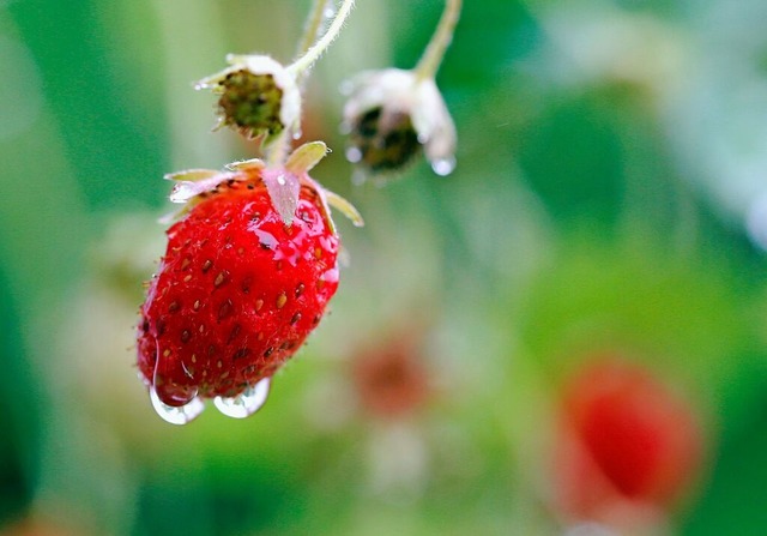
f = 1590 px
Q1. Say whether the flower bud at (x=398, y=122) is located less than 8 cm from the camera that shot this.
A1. no

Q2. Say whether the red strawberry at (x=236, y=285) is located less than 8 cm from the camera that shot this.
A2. no

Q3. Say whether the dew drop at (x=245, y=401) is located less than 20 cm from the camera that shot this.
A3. yes

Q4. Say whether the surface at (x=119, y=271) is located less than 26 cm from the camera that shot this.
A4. yes

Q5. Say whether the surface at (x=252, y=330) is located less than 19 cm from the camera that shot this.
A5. yes

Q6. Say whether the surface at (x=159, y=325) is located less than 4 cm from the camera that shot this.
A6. no

